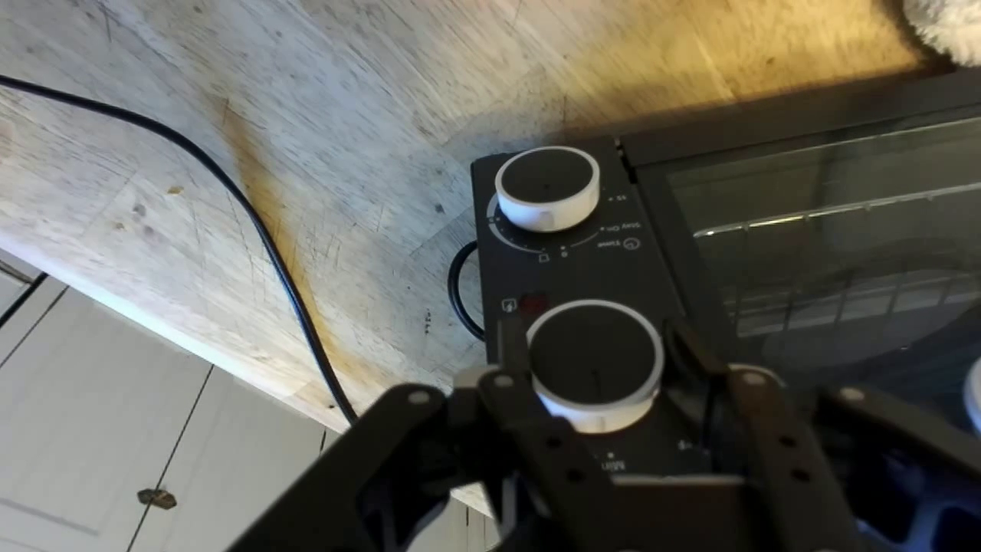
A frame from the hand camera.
To grasp the top knob at x=546, y=181, the gripper must open about 3.9 cm.
The distance from the camera to the top knob at x=546, y=181 is 21.6 cm.
